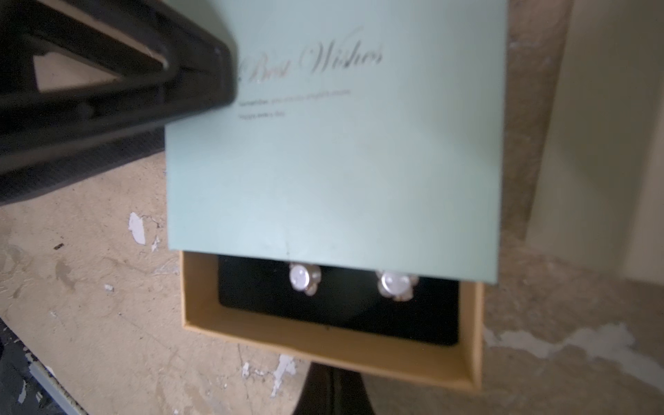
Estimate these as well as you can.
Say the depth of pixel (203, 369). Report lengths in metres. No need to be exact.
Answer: about 0.12 metres
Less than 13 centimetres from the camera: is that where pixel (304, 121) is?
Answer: yes
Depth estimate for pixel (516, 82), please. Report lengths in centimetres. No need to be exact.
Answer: about 8 centimetres
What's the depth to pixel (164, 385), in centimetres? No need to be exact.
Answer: about 13 centimetres
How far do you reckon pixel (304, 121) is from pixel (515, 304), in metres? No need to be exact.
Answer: about 0.09 metres
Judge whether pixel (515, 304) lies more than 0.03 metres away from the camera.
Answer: yes
